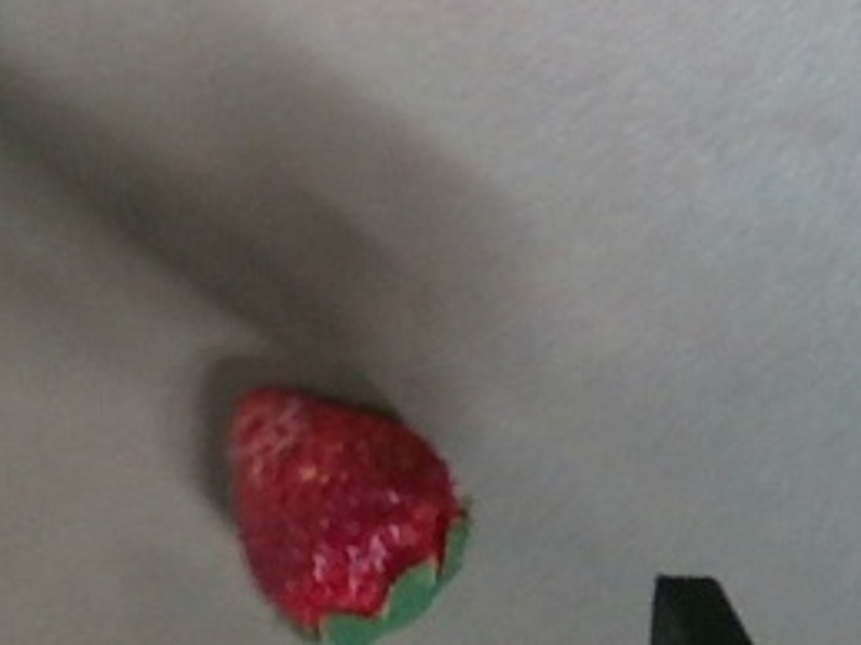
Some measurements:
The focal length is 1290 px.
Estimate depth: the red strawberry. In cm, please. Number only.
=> 17.2
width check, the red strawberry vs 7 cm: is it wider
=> No
